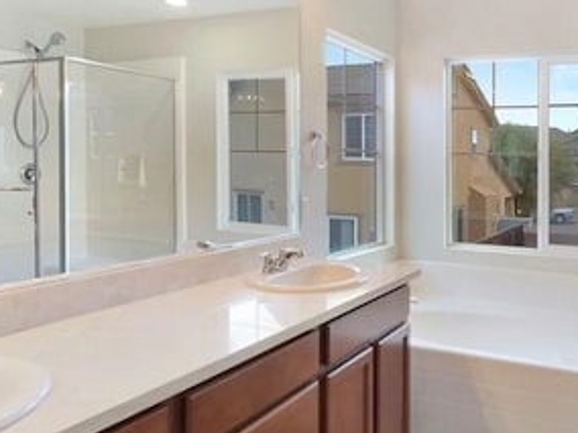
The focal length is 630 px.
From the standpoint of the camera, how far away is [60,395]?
1180 millimetres

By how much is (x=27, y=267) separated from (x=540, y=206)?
2.94m

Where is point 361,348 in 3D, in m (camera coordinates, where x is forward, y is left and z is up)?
(2.05, -0.25, -0.44)

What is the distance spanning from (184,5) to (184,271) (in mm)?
923

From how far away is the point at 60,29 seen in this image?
74.7 inches

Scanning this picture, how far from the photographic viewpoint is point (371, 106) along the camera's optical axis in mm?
3885

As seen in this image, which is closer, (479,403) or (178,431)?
(178,431)

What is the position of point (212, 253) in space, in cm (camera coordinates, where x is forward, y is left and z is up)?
(243, 28, -15)

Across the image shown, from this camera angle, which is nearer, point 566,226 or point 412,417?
point 412,417

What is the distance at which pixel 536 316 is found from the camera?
11.3 feet

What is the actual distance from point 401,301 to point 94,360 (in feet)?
4.27

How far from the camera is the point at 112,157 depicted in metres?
2.10

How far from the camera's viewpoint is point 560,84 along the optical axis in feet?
11.9

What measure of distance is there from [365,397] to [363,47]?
2146 mm

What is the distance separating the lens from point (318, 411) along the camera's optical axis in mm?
1799

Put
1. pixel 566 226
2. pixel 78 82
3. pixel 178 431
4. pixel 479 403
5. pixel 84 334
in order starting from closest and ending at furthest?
pixel 178 431 → pixel 84 334 → pixel 78 82 → pixel 479 403 → pixel 566 226

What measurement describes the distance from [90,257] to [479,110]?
2797mm

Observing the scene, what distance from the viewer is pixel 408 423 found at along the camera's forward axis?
2509 mm

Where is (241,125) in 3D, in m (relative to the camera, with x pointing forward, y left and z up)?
(2.64, 0.18, 0.36)

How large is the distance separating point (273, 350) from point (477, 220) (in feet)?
8.79

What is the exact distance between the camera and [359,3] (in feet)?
11.3

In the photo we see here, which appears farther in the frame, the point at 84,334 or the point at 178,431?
the point at 84,334

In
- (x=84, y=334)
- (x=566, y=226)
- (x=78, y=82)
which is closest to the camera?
(x=84, y=334)
